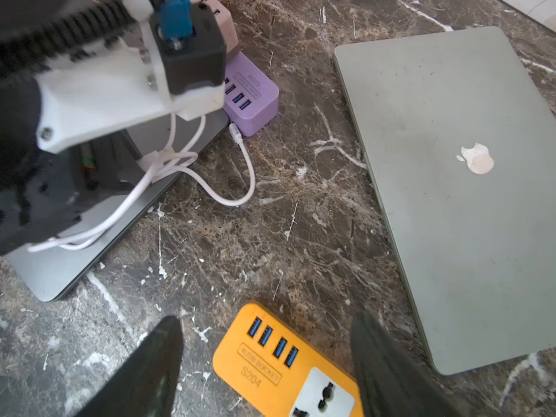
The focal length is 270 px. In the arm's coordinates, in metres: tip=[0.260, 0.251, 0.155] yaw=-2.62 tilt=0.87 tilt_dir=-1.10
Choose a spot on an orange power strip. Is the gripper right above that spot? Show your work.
Orange power strip: pixel (274, 369)
Going straight down, the gripper lands at: (259, 311)
Offset right in the picture ≈ 0.011 m
Offset up in the picture ≈ -0.034 m
Picture right, in the arm's axes = (cos(yaw), sin(yaw)) = (cos(-2.62), sin(-2.62)) = (-0.867, -0.498)
Picture up, in the arm's axes = (-sin(yaw), cos(yaw)) = (0.498, -0.867)
Move = offset right × picture right + offset up × picture up = 0.011 × (-0.867, -0.498) + (-0.034) × (0.498, -0.867) = (-0.026, 0.024) m
Target = tip + move = (0.260, 0.251) + (-0.026, 0.024) = (0.234, 0.275) m
Distance to move = √((-0.026)² + 0.024²) = 0.035 m
Lined up (within 0.02 m)? 0.035 ≥ 0.02, so no
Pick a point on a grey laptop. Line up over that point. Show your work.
Grey laptop: pixel (523, 273)
Going straight down, the gripper lands at: (259, 311)
Offset right in the picture ≈ 0.227 m
Offset up in the picture ≈ 0.028 m
Picture right, in the arm's axes = (cos(yaw), sin(yaw)) = (cos(-2.62), sin(-2.62)) = (-0.867, -0.498)
Picture up, in the arm's axes = (-sin(yaw), cos(yaw)) = (0.498, -0.867)
Move = offset right × picture right + offset up × picture up = 0.227 × (-0.867, -0.498) + 0.028 × (0.498, -0.867) = (-0.183, -0.137) m
Target = tip + move = (0.260, 0.251) + (-0.183, -0.137) = (0.077, 0.114) m
Distance to move = √((-0.183)² + (-0.137)²) = 0.229 m
Lined up already (within 0.02 m)? 0.229 ≥ 0.02, so no
